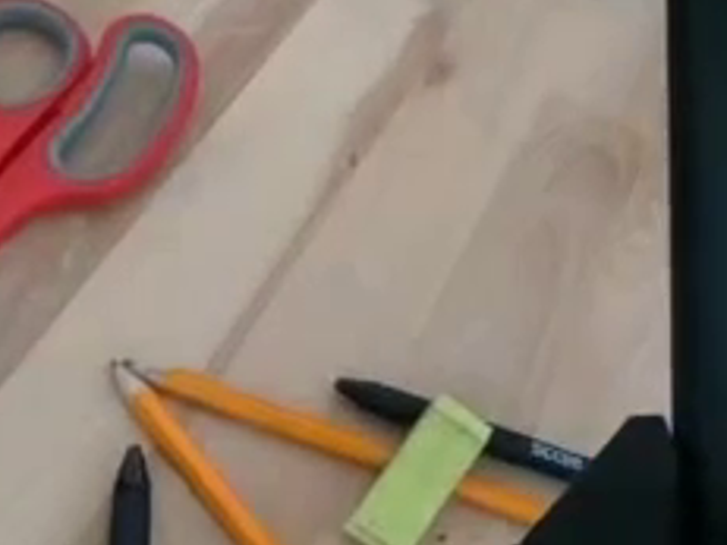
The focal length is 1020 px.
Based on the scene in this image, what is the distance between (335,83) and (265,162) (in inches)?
1.79

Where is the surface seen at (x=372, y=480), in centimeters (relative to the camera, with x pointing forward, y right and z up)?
(31.1, 0.4, -6.2)

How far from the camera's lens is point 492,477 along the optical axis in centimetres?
31.7

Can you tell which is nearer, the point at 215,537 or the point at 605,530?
the point at 605,530

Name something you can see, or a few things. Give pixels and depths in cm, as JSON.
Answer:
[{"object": "black pen", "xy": [445, 420], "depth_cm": 30.8}]

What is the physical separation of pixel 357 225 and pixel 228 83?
6.8cm

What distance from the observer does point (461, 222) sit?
14.40 inches

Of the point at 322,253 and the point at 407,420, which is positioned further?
the point at 322,253

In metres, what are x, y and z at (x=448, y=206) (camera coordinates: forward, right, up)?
(0.368, 0.031, 0.024)

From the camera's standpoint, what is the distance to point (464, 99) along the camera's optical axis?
15.56 inches

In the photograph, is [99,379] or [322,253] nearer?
[99,379]

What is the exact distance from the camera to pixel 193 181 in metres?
0.35

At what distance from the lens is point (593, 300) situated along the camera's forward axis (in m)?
0.36

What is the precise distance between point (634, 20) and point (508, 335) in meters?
0.18

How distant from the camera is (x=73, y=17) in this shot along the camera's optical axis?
37.1 cm

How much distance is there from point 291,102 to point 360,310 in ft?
0.27

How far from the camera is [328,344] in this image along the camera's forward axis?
0.33 meters

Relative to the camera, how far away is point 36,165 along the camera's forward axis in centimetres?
32.9
